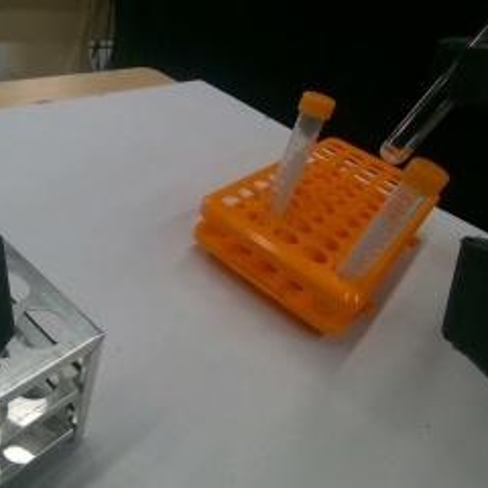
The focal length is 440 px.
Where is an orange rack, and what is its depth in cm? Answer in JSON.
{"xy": [283, 249], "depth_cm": 28.2}
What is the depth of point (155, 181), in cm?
40.3
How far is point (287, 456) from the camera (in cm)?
22.6
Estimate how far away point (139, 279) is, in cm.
30.0
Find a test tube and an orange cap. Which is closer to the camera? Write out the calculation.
Test tube: pixel (316, 104), depth ≈ 27.3 cm
Orange cap: pixel (423, 177), depth ≈ 22.4 cm
Comparison: 22.4 < 27.3
Answer: orange cap
